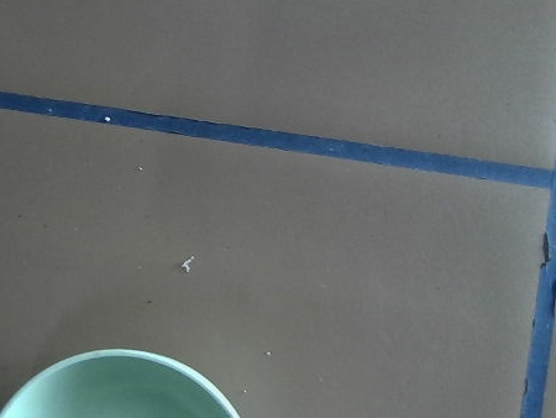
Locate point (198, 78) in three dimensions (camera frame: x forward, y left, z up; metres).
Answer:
(0.323, 0.045, 0.074)

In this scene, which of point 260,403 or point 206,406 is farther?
point 260,403

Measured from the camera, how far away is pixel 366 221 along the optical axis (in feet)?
1.04

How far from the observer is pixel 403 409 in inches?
12.20

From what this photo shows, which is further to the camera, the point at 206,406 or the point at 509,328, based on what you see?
the point at 509,328

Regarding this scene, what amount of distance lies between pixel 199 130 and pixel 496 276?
0.586 feet

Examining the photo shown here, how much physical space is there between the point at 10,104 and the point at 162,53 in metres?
0.10

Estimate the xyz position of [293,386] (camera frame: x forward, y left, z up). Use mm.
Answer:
(313, -8, -96)

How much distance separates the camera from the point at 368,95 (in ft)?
1.05

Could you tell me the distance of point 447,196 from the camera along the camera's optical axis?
1.034ft

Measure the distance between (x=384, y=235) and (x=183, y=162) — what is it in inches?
4.67

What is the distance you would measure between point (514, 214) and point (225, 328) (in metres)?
0.17

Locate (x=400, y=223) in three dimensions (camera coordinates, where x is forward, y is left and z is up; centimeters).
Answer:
(31.5, -6.6, -0.8)

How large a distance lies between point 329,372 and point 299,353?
19 millimetres

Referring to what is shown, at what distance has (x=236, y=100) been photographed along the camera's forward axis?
12.66 inches

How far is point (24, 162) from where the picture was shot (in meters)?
0.32

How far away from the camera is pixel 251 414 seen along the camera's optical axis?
31.2 centimetres

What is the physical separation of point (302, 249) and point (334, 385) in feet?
0.24

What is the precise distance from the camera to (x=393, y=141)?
12.50 inches

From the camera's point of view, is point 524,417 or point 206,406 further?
point 524,417

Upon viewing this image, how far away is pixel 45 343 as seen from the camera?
0.32 metres
